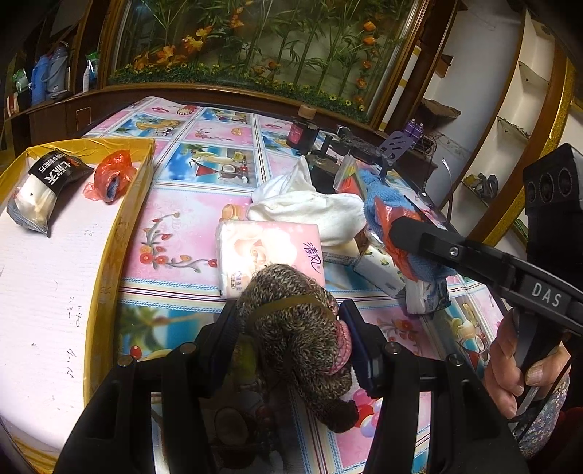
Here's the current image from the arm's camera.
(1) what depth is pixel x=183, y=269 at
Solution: Approximately 16.5 centimeters.
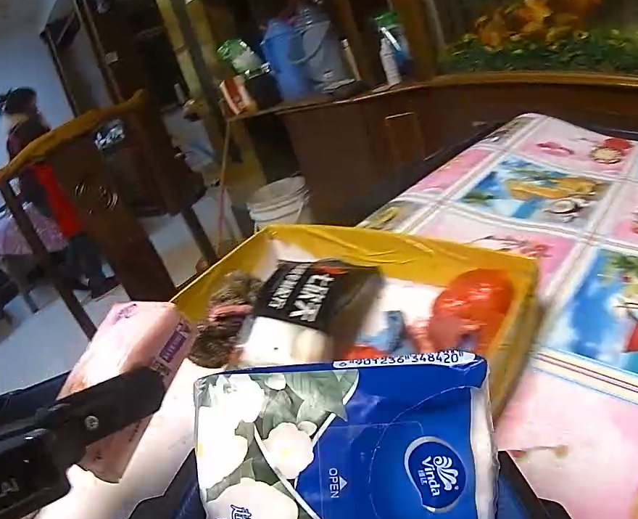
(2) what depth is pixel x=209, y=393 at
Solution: Approximately 10.6 centimeters.
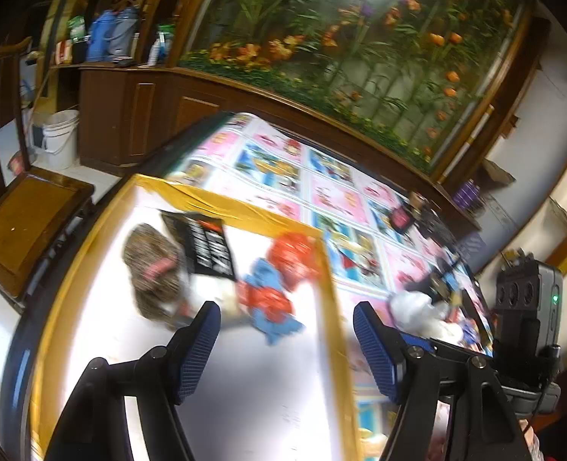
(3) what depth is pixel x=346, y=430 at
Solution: Approximately 13.6 centimeters.
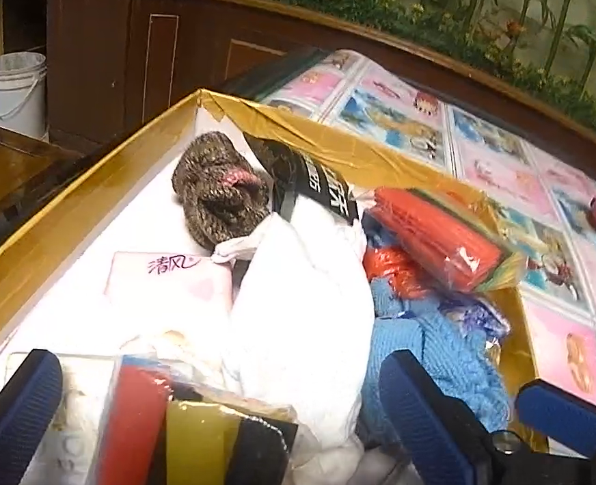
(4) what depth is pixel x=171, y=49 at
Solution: Approximately 137.1 centimeters.
